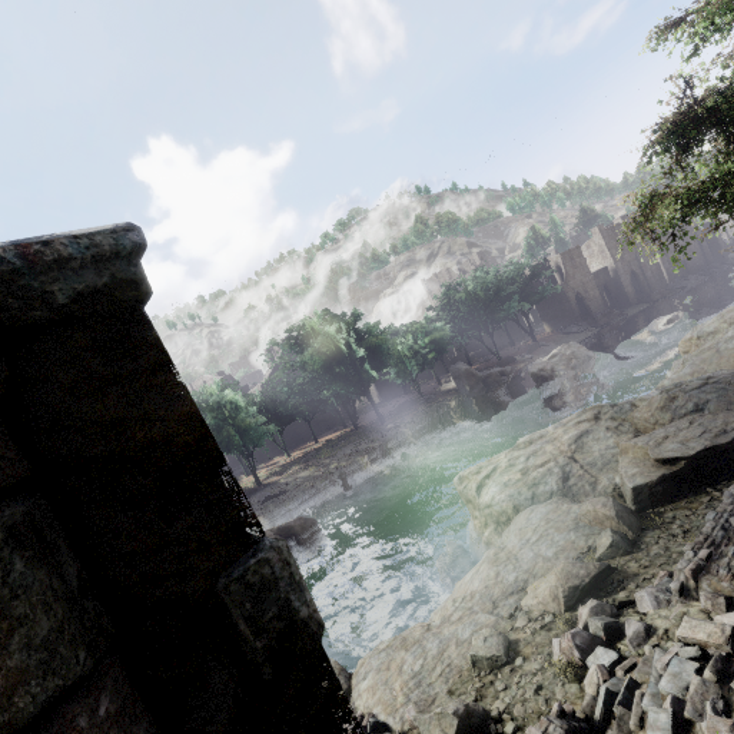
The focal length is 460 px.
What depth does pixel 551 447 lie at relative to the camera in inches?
630

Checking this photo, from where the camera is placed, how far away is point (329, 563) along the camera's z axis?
21.1 meters

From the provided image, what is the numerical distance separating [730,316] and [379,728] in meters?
24.2

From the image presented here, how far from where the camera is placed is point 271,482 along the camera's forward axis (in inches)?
1435

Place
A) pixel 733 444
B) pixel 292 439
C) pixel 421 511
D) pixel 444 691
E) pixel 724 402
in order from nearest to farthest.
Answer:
pixel 444 691
pixel 733 444
pixel 724 402
pixel 421 511
pixel 292 439

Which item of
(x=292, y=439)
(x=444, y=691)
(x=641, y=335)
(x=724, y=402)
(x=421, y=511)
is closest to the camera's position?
(x=444, y=691)

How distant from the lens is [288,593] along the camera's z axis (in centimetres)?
205

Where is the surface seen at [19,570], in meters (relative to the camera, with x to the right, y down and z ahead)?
(-1.08, 0.63, 1.39)

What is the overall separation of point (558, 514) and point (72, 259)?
42.3 ft

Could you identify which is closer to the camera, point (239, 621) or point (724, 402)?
point (239, 621)

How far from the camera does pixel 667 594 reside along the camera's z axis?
24.5 ft

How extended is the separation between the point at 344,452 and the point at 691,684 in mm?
34410

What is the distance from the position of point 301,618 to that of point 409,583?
17.3 metres

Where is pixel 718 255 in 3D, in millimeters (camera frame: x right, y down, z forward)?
(58588, -18530, 78043)

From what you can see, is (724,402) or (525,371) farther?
(525,371)

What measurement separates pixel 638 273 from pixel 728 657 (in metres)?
75.5

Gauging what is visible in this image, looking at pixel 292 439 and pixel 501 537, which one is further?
pixel 292 439

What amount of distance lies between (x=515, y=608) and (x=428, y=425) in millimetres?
31214

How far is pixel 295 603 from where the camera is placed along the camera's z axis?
81.0 inches

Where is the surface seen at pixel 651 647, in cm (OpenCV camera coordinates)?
(396, 391, 647)

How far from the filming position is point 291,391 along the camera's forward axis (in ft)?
143

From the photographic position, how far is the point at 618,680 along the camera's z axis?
20.6ft

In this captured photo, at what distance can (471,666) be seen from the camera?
814 centimetres
